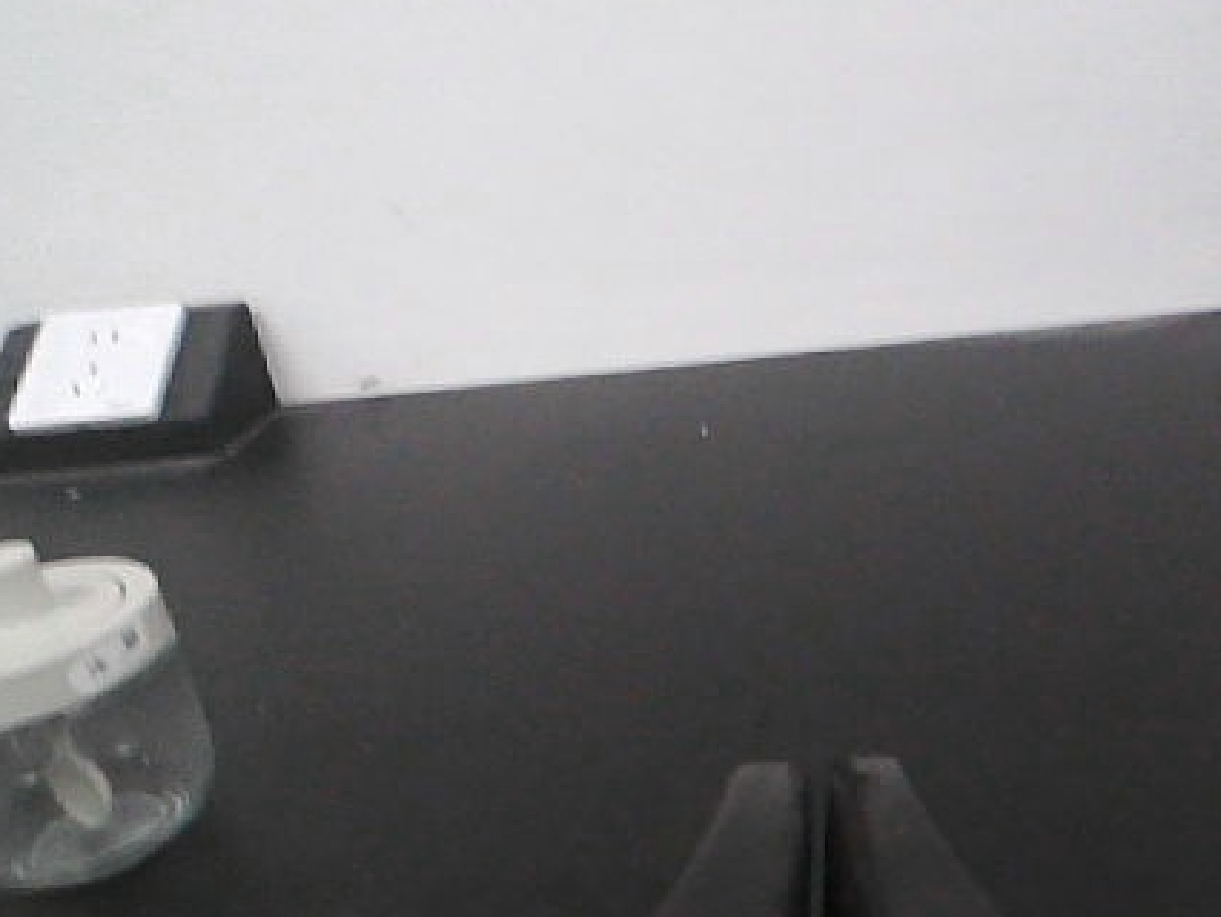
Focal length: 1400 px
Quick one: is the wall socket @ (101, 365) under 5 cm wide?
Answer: no
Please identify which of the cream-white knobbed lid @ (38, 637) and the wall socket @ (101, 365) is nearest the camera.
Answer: That's the cream-white knobbed lid.
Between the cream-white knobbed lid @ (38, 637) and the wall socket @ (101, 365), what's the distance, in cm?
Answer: Approximately 47.0 cm.
